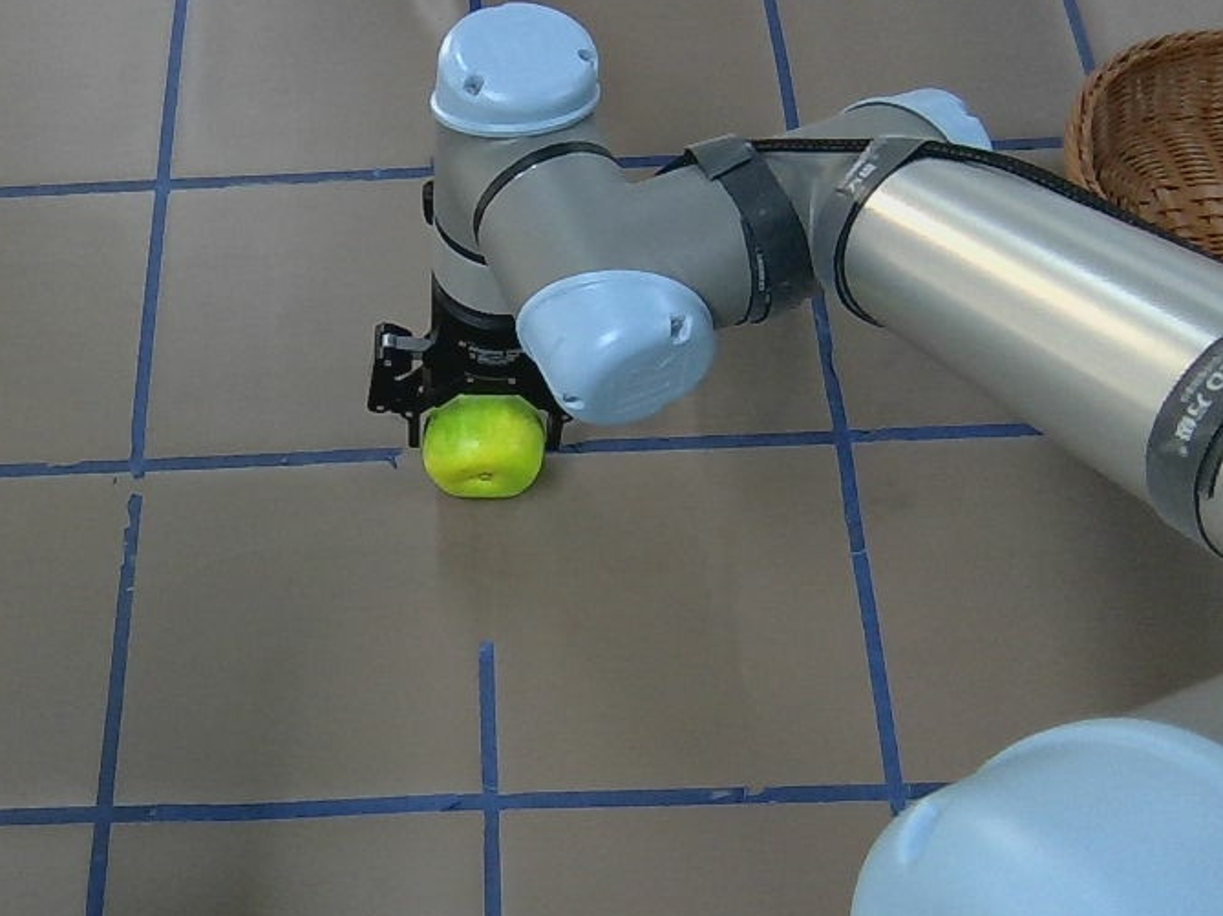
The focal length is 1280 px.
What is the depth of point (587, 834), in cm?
77.3
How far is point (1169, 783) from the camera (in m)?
0.222
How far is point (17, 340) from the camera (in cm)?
94.2
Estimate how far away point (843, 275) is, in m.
0.536
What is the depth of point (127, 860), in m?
0.783
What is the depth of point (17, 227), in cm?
98.6
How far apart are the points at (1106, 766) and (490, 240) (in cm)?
39.7
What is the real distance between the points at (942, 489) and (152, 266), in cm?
59.1
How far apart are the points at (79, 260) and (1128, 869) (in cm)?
88.9
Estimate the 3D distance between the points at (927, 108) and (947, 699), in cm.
39.3
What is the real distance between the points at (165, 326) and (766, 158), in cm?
52.0
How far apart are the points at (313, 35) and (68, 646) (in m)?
0.534
